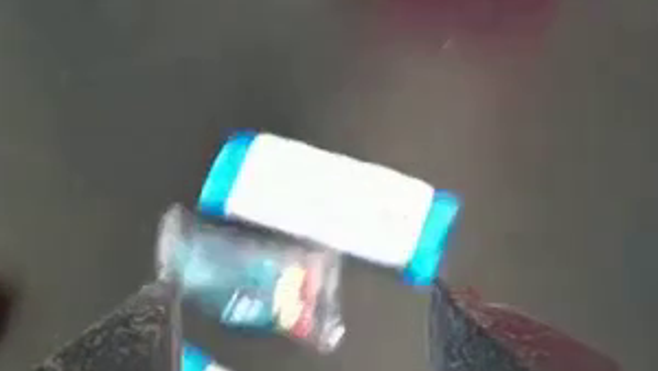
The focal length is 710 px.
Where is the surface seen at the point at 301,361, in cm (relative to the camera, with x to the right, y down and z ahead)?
(-1.1, 6.3, 25.7)

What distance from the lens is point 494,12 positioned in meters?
0.333

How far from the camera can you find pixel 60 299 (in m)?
0.257

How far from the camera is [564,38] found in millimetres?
330

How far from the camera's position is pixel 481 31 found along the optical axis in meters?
0.328

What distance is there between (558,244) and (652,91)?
0.086 meters

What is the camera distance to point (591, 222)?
0.292 m

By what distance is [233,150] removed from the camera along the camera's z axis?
0.283 meters

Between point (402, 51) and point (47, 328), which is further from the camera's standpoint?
point (402, 51)

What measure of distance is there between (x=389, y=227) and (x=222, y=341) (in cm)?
7.6

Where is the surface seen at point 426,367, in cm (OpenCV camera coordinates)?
(3.4, 6.5, 26.0)

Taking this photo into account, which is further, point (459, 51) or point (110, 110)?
point (459, 51)

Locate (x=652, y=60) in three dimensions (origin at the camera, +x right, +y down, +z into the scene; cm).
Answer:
(13.8, -5.4, 32.9)

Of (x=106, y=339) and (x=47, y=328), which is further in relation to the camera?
(x=47, y=328)

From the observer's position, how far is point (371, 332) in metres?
0.264

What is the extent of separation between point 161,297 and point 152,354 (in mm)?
16

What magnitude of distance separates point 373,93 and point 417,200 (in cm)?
5.6

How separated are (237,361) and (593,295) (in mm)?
135

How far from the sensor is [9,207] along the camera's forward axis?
0.271 meters

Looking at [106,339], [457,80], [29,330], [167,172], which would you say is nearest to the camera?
[106,339]

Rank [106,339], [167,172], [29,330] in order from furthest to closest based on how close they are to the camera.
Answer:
[167,172] → [29,330] → [106,339]

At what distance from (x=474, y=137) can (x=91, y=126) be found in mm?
159

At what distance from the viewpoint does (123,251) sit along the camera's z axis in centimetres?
26.8
